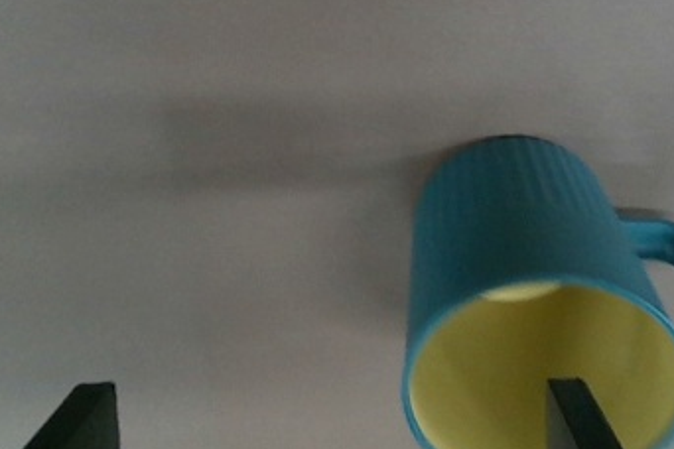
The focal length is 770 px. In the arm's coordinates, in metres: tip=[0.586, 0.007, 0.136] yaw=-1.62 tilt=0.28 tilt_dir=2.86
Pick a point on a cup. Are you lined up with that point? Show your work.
Cup: at (493, 320)
Going straight down, the gripper lands at: (374, 139)
Offset right in the image ≈ 0.046 m
Offset up in the image ≈ -0.068 m
Image right, in the arm's axes = (cos(yaw), sin(yaw)) = (cos(-1.62), sin(-1.62)) = (-0.049, -0.999)
Image up, in the arm's axes = (-sin(yaw), cos(yaw)) = (0.999, -0.049)
Move = offset right × image right + offset up × image up = 0.046 × (-0.049, -0.999) + (-0.068) × (0.999, -0.049) = (-0.070, -0.043) m
Goal = tip + move = (0.586, 0.007) + (-0.070, -0.043) = (0.516, -0.036) m
Length of the move = √((-0.070)² + (-0.043)²) = 0.082 m
Lined up (within 0.02 m)? 0.082 ≥ 0.02, so no
